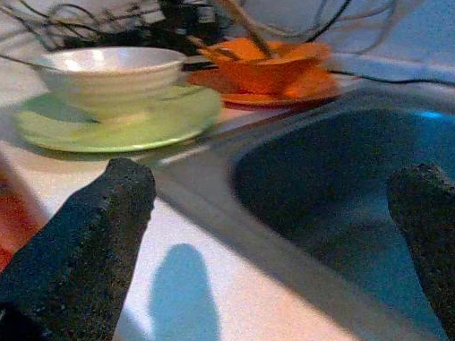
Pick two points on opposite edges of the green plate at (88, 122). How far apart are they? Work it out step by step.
True size: about 20.9 cm
Opposite edges: (16, 126), (217, 115)
Size in pixels = sqrt((217 - 16)^2 + (126 - 115)^2) = 201 px
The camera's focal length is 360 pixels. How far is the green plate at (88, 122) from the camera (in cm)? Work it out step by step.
Depth = focal length * true size / size in pixels = 360 * 20.9 / 201 = 37.4 cm
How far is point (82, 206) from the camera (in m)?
0.072
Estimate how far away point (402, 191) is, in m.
0.095
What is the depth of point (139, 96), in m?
0.370
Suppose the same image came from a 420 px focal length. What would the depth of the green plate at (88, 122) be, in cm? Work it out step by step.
Depth = focal length * true size / size in pixels = 420 * 20.9 / 201 = 43.7 cm
